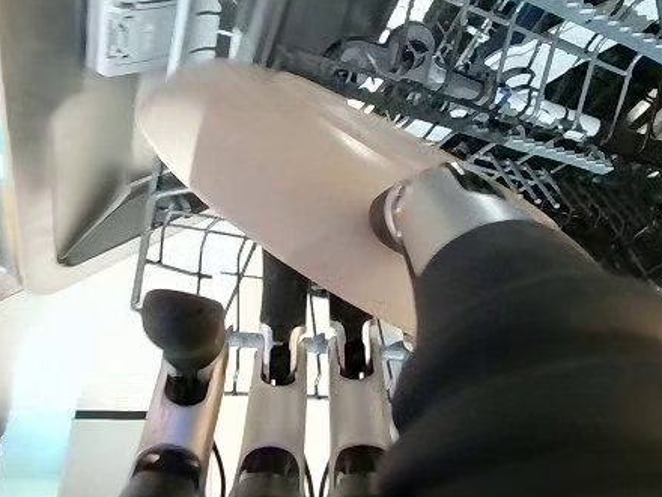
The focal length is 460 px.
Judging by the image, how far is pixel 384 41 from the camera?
297mm

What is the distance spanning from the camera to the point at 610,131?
14.29 inches

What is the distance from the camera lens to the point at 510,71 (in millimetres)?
337

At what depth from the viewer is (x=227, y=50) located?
0.28m

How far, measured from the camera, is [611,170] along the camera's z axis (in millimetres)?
364

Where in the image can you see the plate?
(276, 184)

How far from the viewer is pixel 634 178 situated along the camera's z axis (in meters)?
0.38

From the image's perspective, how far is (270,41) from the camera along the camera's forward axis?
25.0 cm

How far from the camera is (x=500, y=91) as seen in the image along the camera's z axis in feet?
1.08
